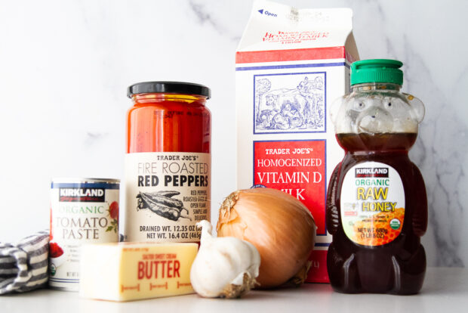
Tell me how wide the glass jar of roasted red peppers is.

6.8 centimetres

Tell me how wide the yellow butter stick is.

4.1 centimetres

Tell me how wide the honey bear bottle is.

7.2 centimetres

